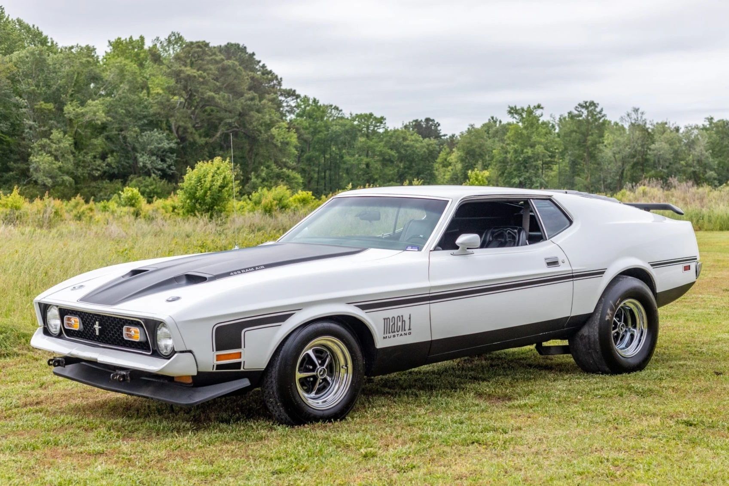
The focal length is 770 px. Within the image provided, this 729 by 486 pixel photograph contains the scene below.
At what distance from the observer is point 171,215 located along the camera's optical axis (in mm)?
22891

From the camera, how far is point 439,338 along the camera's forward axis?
5301 millimetres

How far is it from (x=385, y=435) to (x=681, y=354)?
3.81 m

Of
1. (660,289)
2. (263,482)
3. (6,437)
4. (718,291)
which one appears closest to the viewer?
(263,482)

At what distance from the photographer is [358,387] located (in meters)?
4.94

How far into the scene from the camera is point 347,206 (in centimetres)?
618

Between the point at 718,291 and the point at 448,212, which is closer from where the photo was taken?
the point at 448,212

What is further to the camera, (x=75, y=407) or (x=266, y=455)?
(x=75, y=407)

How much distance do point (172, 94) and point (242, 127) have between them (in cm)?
718

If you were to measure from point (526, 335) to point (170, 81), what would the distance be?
6845 cm

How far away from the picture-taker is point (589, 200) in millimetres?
6777

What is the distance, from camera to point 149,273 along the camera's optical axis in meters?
5.04

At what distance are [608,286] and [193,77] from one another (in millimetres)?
64455

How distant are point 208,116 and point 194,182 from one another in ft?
159

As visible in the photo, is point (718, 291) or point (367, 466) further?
point (718, 291)

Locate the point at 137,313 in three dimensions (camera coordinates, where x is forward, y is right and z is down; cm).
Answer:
(439, -130, 41)

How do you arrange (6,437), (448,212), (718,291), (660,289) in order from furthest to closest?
(718,291)
(660,289)
(448,212)
(6,437)

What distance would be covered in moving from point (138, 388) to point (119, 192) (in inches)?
2106

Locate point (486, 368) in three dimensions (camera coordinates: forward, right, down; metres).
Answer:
(6.75, 1.08, 1.11)

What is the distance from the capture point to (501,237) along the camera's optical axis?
20.9 ft

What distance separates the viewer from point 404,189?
20.2 feet

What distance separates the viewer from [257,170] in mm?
70938

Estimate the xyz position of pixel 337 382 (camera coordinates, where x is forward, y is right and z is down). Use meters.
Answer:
(4.92, -0.17, 0.90)
